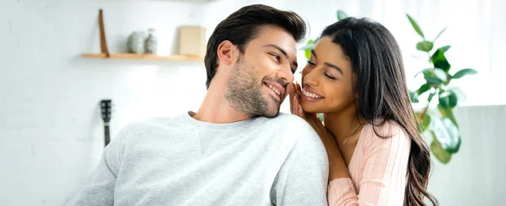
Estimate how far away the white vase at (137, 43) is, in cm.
430.9
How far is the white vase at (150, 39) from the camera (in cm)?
434.4
